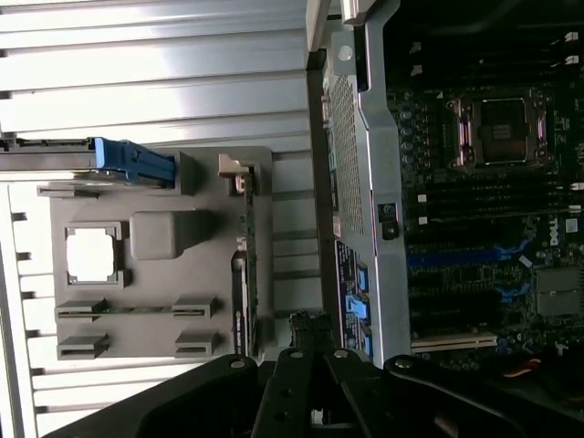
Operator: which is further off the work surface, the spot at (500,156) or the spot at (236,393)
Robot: The spot at (236,393).
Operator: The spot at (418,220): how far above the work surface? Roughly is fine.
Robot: Approximately 0.02 m.
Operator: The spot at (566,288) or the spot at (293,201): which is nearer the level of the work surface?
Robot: The spot at (293,201).
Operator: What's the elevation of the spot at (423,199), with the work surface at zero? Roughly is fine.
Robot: Approximately 0.03 m.
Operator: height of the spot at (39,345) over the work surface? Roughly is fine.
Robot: Approximately 0.00 m.
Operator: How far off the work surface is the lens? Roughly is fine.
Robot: Approximately 0.36 m.
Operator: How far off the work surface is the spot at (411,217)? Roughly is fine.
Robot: Approximately 0.02 m.
